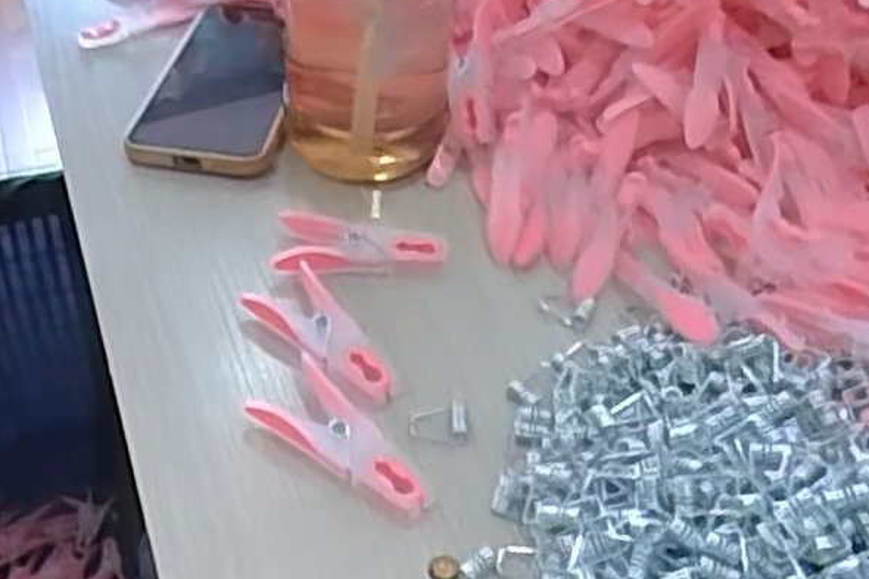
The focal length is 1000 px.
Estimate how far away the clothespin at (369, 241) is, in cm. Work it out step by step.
Endpoints: (270, 257), (446, 256)
Physical span ≈ 8.1 cm
Apparent span = √((446 - 270)² + (257 - 256)²) = 176 px
Depth = focal length × physical span / apparent span = 1000 × 8.1 / 176 = 46.0 cm
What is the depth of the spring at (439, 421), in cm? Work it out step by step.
Endpoints: (408, 421), (469, 421)
Physical span ≈ 2.4 cm
Apparent span = 469 - 408 = 61 px
Depth = focal length × physical span / apparent span = 1000 × 2.4 / 61 = 39.3 cm
